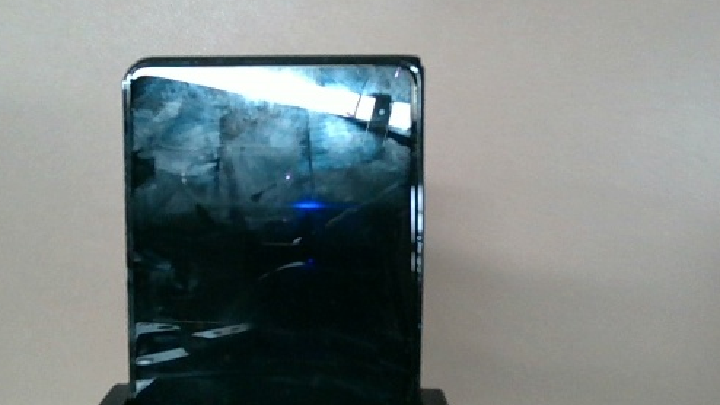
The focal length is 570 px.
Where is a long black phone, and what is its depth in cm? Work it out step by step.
Pixel: (276, 169)
Opposite edges: (130, 304), (420, 304)
Span in pixels = 420 - 130 = 290 px
True span ≈ 7.1 cm
Distance = focal length * true span / span in pixels = 570 * 7.1 / 290 = 14.0 cm
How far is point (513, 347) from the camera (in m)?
0.315
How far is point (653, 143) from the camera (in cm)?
30.4
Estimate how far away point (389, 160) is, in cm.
13.3
